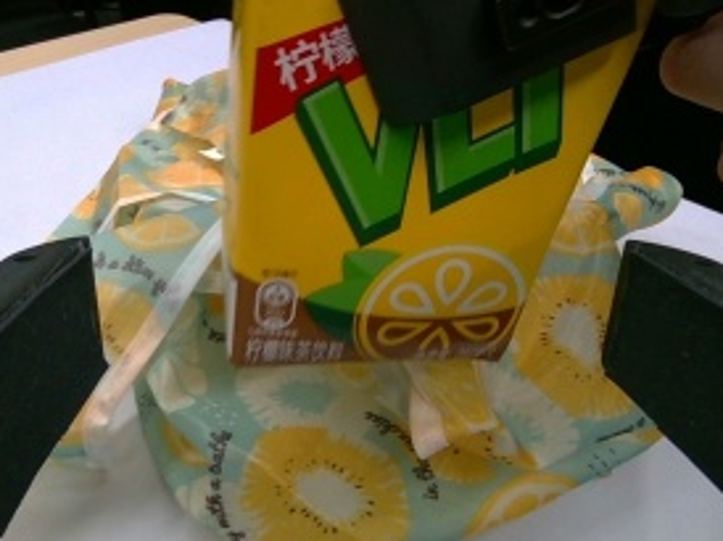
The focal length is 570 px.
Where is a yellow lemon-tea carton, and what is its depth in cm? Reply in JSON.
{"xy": [391, 217], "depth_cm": 10.3}
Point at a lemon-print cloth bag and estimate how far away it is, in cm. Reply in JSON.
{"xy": [346, 465], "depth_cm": 16.0}
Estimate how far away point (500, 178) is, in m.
0.100
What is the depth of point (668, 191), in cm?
27.1
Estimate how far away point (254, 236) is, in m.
0.104
